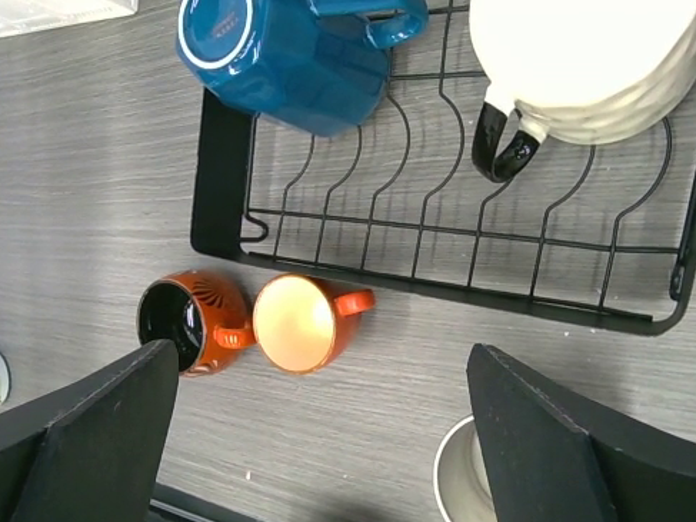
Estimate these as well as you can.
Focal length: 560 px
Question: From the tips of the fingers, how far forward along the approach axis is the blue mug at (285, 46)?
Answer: Around 0.177 m forward.

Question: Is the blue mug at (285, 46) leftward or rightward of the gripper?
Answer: I'm going with left.

